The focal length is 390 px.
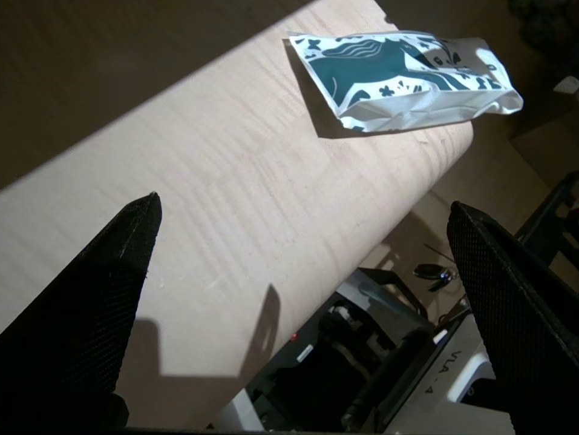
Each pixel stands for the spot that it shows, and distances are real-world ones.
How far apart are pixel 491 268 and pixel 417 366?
1.401 feet

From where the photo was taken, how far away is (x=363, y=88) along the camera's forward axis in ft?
1.02

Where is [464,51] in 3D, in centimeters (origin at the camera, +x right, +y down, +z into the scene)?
(17.0, -16.1, 39.0)

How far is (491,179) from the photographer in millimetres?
1390

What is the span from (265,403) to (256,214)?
0.63 m

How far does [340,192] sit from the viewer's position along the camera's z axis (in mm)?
331

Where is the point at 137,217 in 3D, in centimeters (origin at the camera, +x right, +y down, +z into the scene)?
(-4.0, 0.0, 10.3)

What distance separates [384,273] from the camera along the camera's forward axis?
94.3 centimetres

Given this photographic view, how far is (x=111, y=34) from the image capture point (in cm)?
29.4

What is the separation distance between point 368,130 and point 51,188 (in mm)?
251

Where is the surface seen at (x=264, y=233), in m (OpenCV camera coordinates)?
(-0.019, 0.012, 0.300)

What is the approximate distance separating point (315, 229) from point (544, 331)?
24.1 cm

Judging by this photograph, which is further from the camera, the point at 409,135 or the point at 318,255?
the point at 409,135

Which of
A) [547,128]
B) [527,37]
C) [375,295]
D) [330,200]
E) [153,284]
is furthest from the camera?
[527,37]

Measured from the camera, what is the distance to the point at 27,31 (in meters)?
0.29

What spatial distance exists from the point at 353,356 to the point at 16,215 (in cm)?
77.2

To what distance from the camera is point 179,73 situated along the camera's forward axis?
0.30 m

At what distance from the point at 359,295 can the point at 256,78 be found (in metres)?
0.63

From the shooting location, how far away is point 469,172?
4.467 feet

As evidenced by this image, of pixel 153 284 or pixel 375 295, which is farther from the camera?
pixel 375 295

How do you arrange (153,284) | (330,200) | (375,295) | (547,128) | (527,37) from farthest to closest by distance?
(527,37) → (547,128) → (375,295) → (330,200) → (153,284)

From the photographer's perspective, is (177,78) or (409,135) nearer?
(177,78)

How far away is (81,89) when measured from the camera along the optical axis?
0.28 meters
